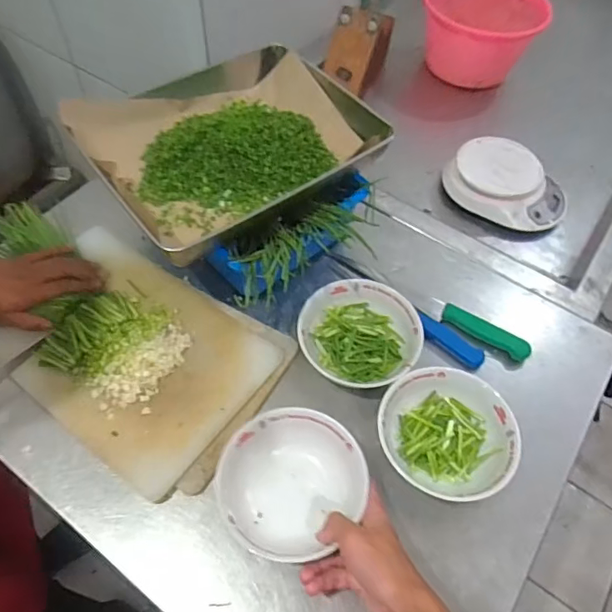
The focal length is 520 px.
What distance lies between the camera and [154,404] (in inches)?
23.77

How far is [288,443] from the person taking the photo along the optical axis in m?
0.56

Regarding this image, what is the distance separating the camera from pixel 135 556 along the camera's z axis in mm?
538

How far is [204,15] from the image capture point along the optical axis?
41.56 inches

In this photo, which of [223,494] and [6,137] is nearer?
[223,494]

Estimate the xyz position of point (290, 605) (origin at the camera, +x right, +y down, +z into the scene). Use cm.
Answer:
(-1.6, 30.0, 52.0)

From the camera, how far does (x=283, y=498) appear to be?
552 millimetres

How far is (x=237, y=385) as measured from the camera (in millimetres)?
631

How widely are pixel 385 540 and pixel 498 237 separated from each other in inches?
20.87

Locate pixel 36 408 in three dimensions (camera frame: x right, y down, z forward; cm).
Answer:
(-31.6, 12.0, 60.5)

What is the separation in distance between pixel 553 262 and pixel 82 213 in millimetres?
727

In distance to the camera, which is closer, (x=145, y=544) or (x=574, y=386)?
(x=145, y=544)

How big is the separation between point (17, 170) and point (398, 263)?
105.3 cm

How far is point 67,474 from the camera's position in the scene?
57.1 cm

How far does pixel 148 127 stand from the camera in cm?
78.6

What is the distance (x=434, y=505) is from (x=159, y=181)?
1.716ft

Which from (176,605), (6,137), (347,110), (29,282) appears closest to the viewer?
(176,605)

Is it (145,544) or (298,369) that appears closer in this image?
(145,544)

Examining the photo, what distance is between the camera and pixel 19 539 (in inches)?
30.29

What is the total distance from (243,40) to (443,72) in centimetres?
40.7

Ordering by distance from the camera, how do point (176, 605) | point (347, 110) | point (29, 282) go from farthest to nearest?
point (347, 110) → point (29, 282) → point (176, 605)

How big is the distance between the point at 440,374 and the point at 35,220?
0.61 metres

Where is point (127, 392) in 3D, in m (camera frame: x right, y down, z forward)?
(-0.208, 0.101, 0.604)
